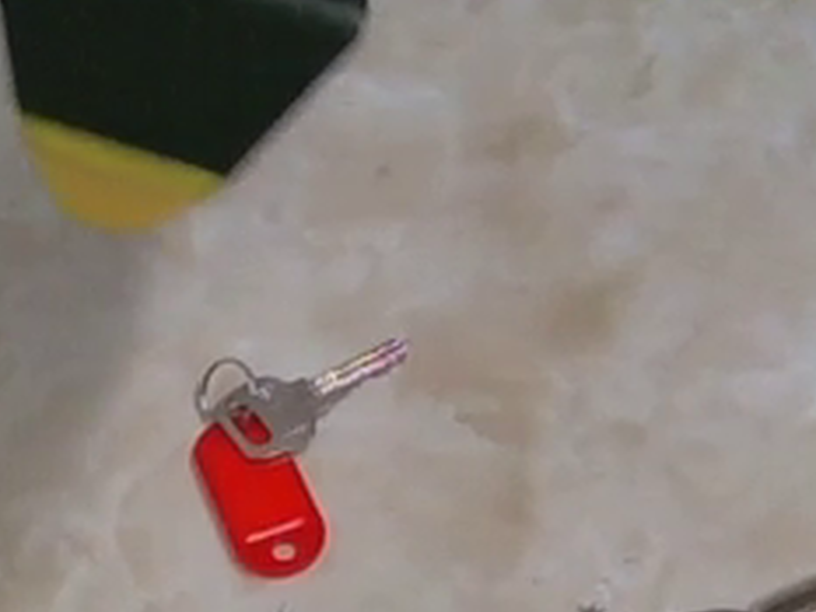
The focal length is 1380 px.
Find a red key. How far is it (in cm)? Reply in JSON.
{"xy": [267, 512], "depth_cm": 32.3}
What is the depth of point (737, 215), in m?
0.369
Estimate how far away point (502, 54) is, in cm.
42.0
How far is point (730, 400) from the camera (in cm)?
33.2
